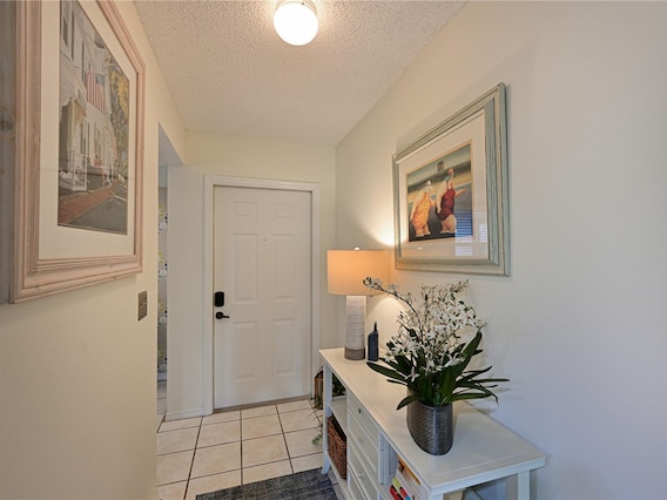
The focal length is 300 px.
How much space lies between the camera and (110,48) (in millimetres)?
1023

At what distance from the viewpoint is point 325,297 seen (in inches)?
116

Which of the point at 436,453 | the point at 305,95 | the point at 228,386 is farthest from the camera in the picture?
the point at 228,386

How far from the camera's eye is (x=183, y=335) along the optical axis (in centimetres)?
256

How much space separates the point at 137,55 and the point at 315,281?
6.80 feet

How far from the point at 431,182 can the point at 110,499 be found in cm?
178

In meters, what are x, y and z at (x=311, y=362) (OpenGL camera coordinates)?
(-0.20, -1.07, -2.90)

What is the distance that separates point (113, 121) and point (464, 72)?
54.0 inches

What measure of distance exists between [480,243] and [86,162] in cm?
133

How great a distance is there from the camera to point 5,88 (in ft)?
1.87

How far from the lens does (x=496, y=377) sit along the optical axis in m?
1.14

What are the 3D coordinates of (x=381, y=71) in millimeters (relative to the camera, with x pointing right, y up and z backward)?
(279, 1044, -1767)

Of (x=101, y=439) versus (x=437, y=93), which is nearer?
(x=101, y=439)

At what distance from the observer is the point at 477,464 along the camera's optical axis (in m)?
0.89

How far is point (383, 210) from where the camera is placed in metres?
2.01

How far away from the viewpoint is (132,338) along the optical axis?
128cm

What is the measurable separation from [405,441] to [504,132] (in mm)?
1131

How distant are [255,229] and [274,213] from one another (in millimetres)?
230

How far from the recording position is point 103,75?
3.18 ft

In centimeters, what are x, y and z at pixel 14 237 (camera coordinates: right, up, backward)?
(-60, 2, -58)

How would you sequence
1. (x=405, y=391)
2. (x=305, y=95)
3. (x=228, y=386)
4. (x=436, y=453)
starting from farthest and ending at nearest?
1. (x=228, y=386)
2. (x=305, y=95)
3. (x=405, y=391)
4. (x=436, y=453)

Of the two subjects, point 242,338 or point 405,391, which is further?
point 242,338
